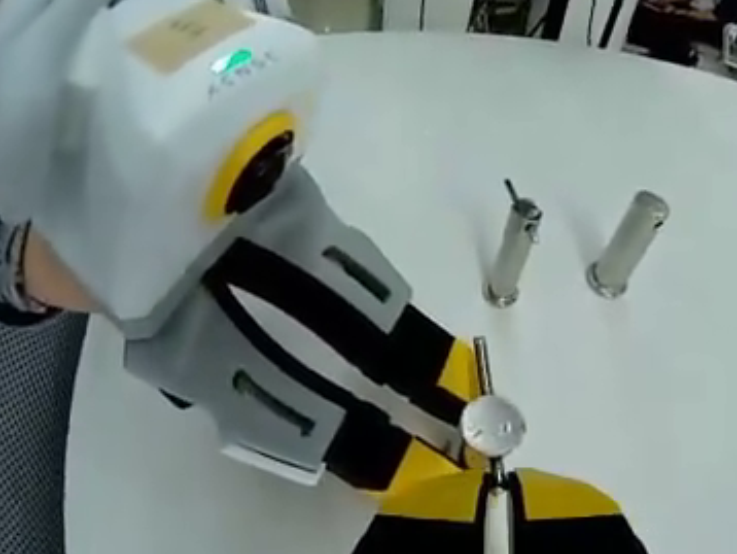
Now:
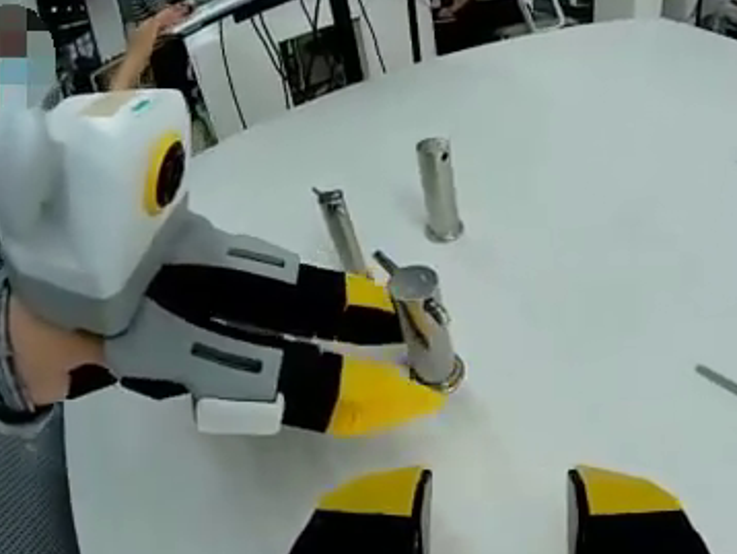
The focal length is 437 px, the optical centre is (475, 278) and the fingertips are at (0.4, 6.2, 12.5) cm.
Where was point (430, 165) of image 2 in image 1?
[637, 221]
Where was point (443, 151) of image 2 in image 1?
[661, 218]
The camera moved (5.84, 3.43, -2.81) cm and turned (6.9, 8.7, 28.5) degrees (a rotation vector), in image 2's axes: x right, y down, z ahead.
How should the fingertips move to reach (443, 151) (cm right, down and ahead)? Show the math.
Match in image 1: (661, 218)
Lens distortion: too large to triangulate
Estimated depth ≈ 23.6 cm
Right of the camera ≈ -1.8 cm
Down from the camera ≈ -7.1 cm
From the fingertips = (right, down, depth) - fingertips = (-1.8, -7.1, 23.6) - (0.4, 6.2, 12.5) = (-2.2, -13.3, 11.1) cm
Between the fingers? no
